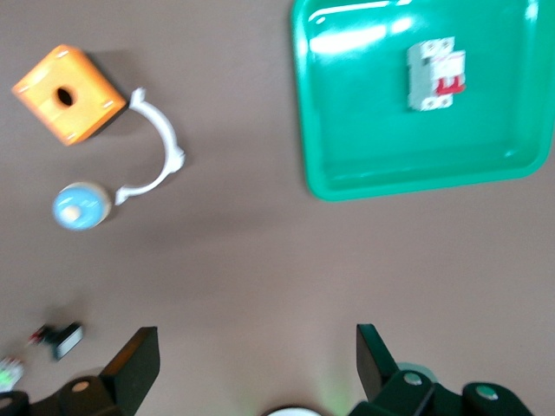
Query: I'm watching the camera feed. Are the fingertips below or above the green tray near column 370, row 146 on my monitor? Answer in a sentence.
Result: In the image, the fingertips are below the green tray near column 370, row 146.
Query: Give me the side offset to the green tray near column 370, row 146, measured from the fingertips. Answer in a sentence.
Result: The left/right displacement of the green tray near column 370, row 146 relative to the tool tip is 14.0 cm right.
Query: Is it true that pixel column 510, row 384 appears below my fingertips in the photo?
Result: Yes.
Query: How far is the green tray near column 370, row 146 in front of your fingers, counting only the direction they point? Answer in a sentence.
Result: The gripper's remaining advance to be level with the green tray near column 370, row 146 is 31.3 cm.
